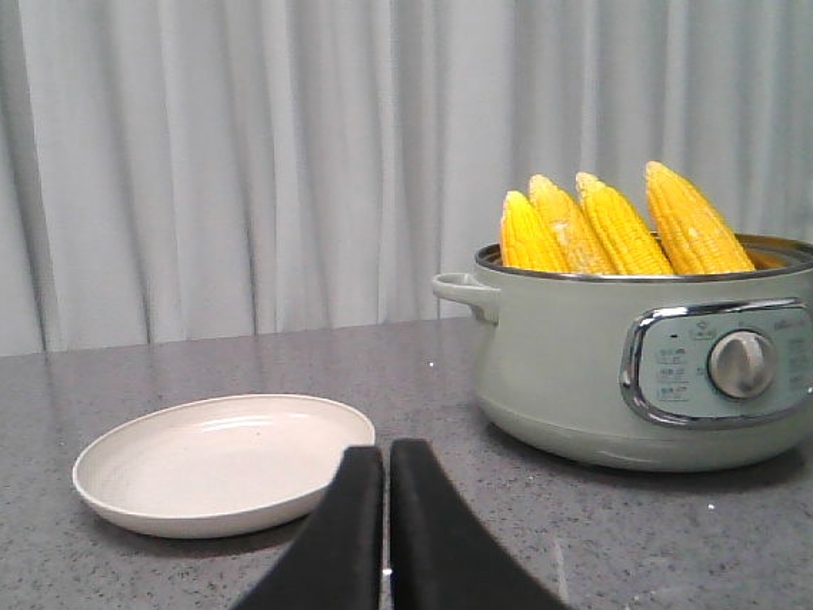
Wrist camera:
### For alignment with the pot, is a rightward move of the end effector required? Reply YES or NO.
YES

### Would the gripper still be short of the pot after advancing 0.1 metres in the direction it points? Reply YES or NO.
YES

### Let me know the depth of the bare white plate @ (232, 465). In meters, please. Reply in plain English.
From where the picture was taken, the bare white plate @ (232, 465) is about 0.49 metres away.

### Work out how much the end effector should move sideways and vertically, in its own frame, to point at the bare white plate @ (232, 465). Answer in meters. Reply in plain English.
To line the gripper up with the bare white plate @ (232, 465) in its own frame, it should move 0.10 metres left and 0.20 metres down.

